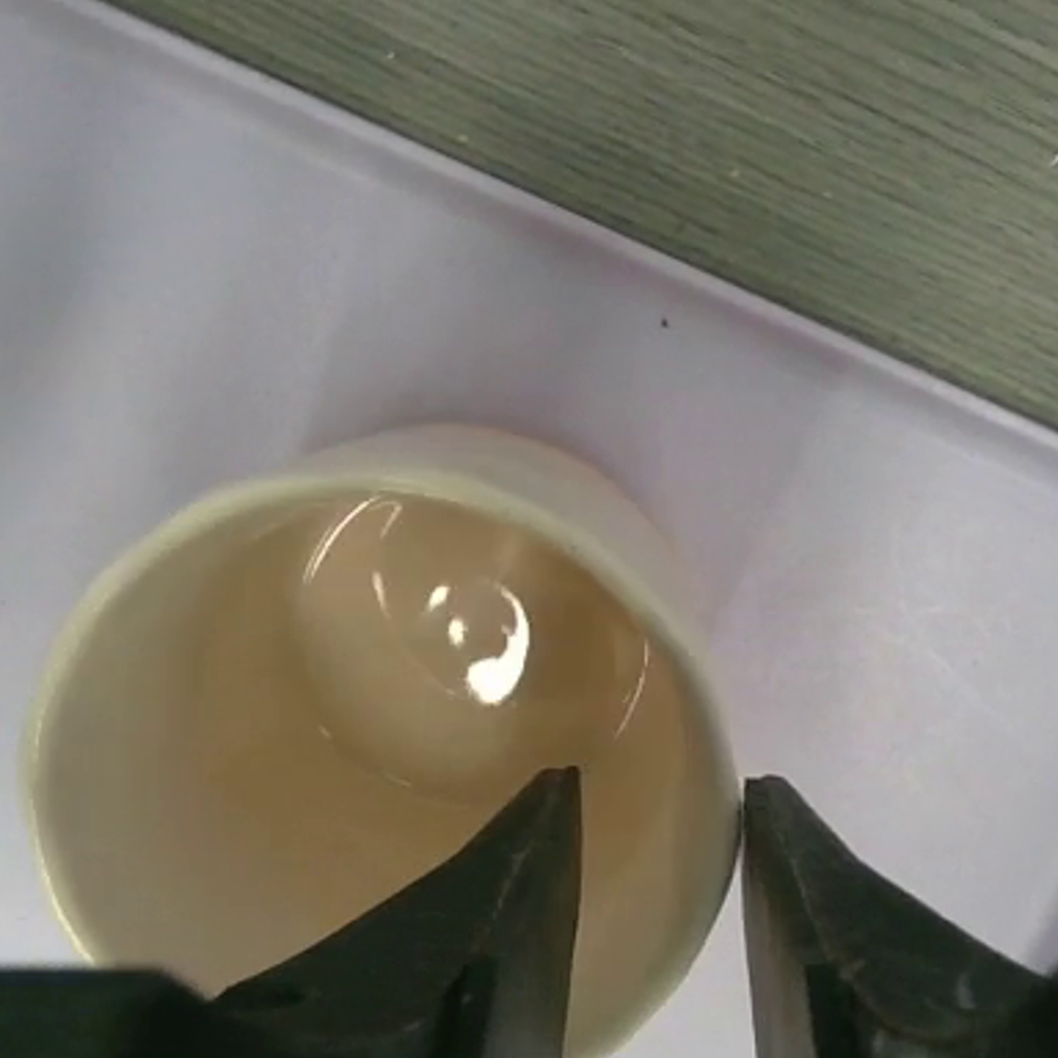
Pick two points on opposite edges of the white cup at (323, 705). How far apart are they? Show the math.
Real span ~ 8.4 cm
Edge pixels: (56, 649), (738, 794)
Apparent span = sqrt((738 - 56)**2 + (794 - 649)**2) = 697 px
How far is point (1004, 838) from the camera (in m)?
0.235
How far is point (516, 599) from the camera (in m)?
0.209
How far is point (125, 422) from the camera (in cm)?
20.4
